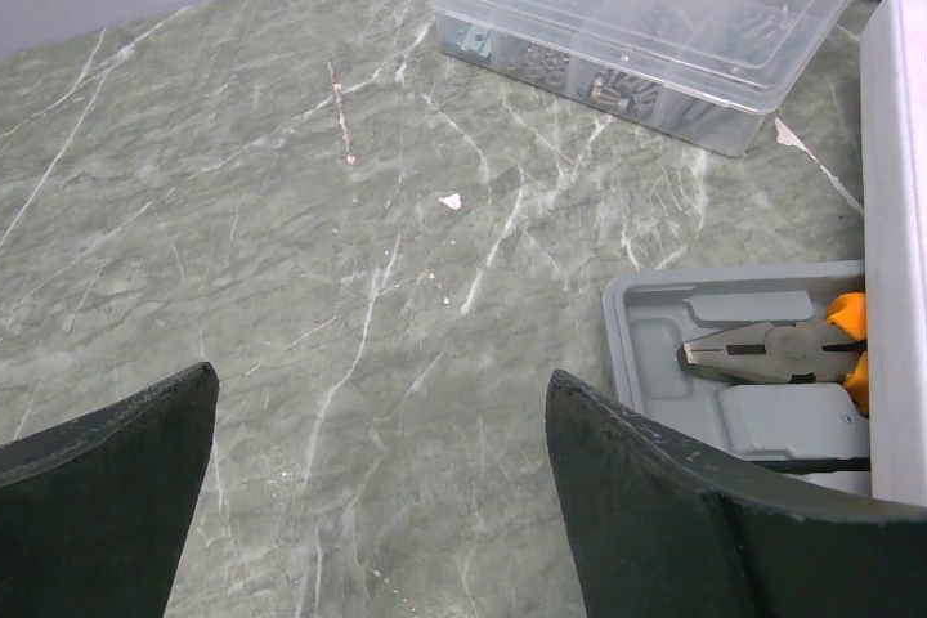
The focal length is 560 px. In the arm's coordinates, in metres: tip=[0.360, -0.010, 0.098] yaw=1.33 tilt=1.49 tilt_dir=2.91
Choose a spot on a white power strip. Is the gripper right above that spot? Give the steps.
White power strip: at (907, 37)
Spot straight below the gripper: (418, 478)
Offset right in the picture ≈ 0.208 m
Offset up in the picture ≈ 0.149 m
Picture right, in the arm's axes = (cos(yaw), sin(yaw)) = (cos(1.33), sin(1.33)) = (0.238, 0.971)
Picture up, in the arm's axes = (-sin(yaw), cos(yaw)) = (-0.971, 0.238)
Move = offset right · picture right + offset up · picture up = 0.208 · (0.238, 0.971) + 0.149 · (-0.971, 0.238) = (-0.095, 0.237) m
Target = tip + move = (0.360, -0.010) + (-0.095, 0.237) = (0.265, 0.227) m
Length of the move = √((-0.095)² + 0.237²) = 0.255 m
Lined up (within 0.02 m)? 0.255 ≥ 0.02, so no
